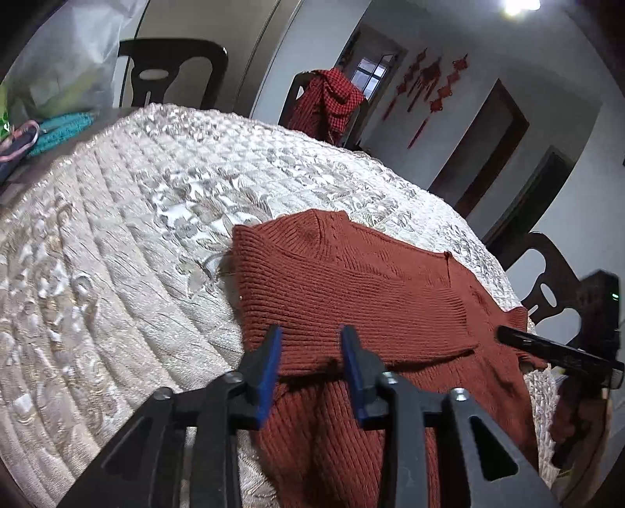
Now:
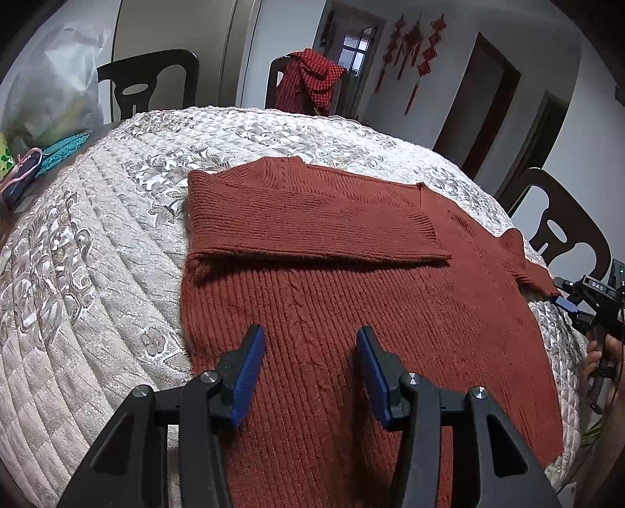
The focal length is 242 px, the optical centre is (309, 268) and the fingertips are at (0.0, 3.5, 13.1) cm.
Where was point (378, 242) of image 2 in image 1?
[429, 338]
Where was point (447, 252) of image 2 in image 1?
[475, 340]
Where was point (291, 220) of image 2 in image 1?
[358, 314]
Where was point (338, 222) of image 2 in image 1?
[398, 316]
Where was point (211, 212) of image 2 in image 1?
[273, 302]
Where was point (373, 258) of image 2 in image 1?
[427, 358]
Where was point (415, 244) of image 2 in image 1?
[454, 335]
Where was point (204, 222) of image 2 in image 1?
[266, 319]
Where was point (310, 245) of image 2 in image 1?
[381, 351]
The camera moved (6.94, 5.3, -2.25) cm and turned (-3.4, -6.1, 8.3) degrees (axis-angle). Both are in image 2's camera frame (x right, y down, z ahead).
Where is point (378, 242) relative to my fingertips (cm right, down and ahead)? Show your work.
Match in image 1: (429, 338)
Lens distortion: too large to triangulate
Estimated depth ≈ 18.9 cm
Right of the camera ≈ 5.6 cm
Down from the camera ≈ -2.1 cm
From the fingertips = (right, down, depth) - fingertips = (5.6, -2.1, 18.9) - (0.0, 3.5, 13.1) = (5.6, -5.6, 5.8) cm
Would closing now pinch that exact spot? no
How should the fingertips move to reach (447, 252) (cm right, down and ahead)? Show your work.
Match in image 1: (475, 340)
Lens distortion: too large to triangulate
Estimated depth ≈ 20.9 cm
Right of the camera ≈ 13.6 cm
Down from the camera ≈ -1.6 cm
From the fingertips = (right, down, depth) - fingertips = (13.6, -1.6, 20.9) - (0.0, 3.5, 13.1) = (13.6, -5.1, 7.8) cm
Would closing now pinch that exact spot? no
